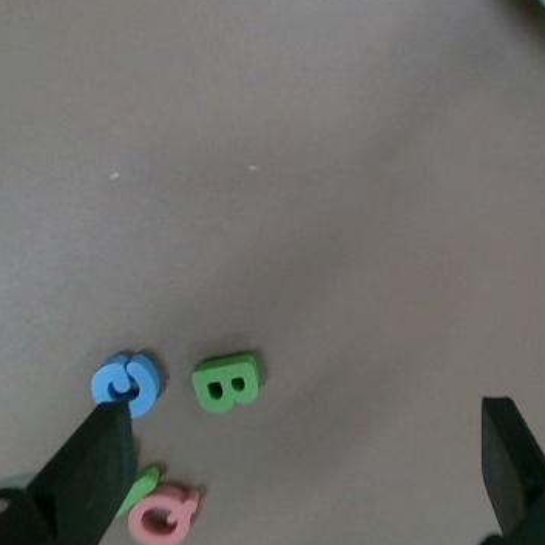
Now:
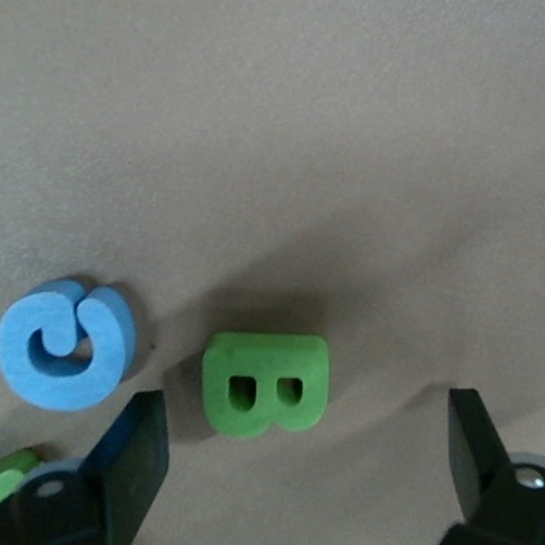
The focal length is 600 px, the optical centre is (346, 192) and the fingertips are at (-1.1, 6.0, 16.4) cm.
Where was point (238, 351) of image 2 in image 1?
[208, 371]
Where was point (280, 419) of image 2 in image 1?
[237, 398]
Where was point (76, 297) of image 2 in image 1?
[124, 362]
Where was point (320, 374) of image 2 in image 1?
[251, 373]
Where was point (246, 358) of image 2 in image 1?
[212, 373]
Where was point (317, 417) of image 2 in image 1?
[256, 393]
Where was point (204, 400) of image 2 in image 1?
[198, 398]
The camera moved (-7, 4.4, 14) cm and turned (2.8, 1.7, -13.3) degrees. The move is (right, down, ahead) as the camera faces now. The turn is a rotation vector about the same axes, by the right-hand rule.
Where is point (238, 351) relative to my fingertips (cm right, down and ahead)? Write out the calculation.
Same point in image 1: (208, 371)
Lens distortion: small
Corrected for the turn = (208, 371) rotated by (-2.8, -1.7, 13.3) degrees = (145, 365)
Shift in x = 145 - 238 = -93 px
Pixels from centre = 145 - 346 = -201 px
Depth = (focal length × move right - pixels from centre × move ahead) / shift = (600 × (-7) - (-201) × 14) / (-93) = (-4200 - (-2814)) / (-93) = -1386 / (-93) = 14.9 cm
Right of the camera = (x - centre x) × depth / focal length = (238 - 346) × 14.9 / 600 = -2.7 cm
Down from the camera = (y - centre y) × depth / focal length = (351 - 192) × 14.9 / 600 = 3.9 cm
From the fingertips = (right, down, depth) - fingertips = (-2.7, 3.9, 14.9) - (-1.1, 6.0, 16.4) = (-1.6, -2.1, -1.5) cm
Between the fingers? no
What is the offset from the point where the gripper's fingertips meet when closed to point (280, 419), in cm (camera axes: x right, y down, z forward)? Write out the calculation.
Same point in image 1: (237, 398)
Lens distortion: small
Corrected for the turn = (237, 398) rotated by (-2.8, -1.7, 13.3) degrees = (167, 399)
Shift in x = 167 - 280 = -113 px
Pixels from centre = 167 - 346 = -179 px
Depth = (focal length × move right - pixels from centre × move ahead) / shift = (600 × (-7) - (-179) × 14) / (-113) = (-4200 - (-2506)) / (-113) = -1694 / (-113) = 15.0 cm
Right of the camera = (x - centre x) × depth / focal length = (280 - 346) × 15.0 / 600 = -1.6 cm
Down from the camera = (y - centre y) × depth / focal length = (419 - 192) × 15.0 / 600 = 5.7 cm
From the fingertips = (right, down, depth) - fingertips = (-1.6, 5.7, 15.0) - (-1.1, 6.0, 16.4) = (-0.5, -0.3, -1.4) cm
Between the fingers? yes
